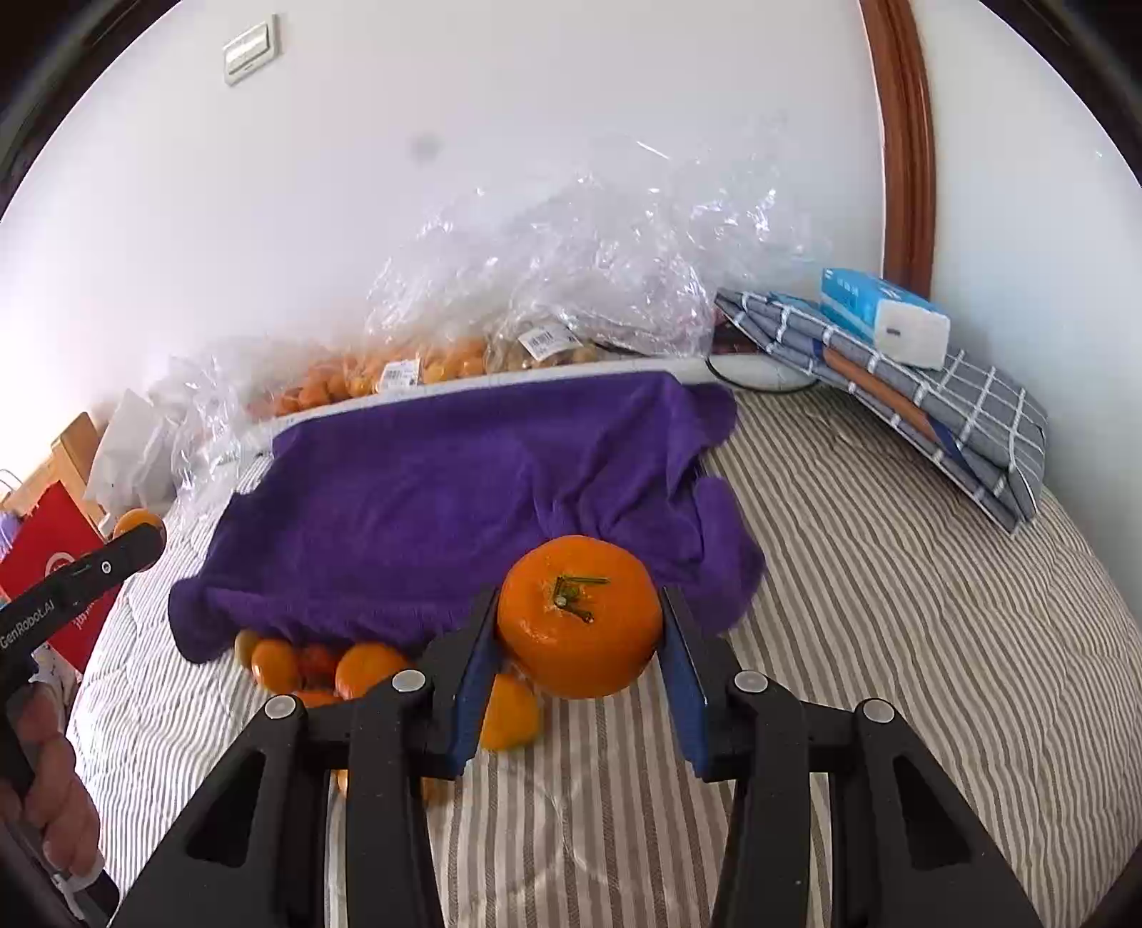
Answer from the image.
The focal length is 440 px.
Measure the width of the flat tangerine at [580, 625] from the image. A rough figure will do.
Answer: around 4 centimetres
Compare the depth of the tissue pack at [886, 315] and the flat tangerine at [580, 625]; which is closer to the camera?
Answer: the flat tangerine
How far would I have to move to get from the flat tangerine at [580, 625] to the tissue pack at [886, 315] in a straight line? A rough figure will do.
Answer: around 38 centimetres
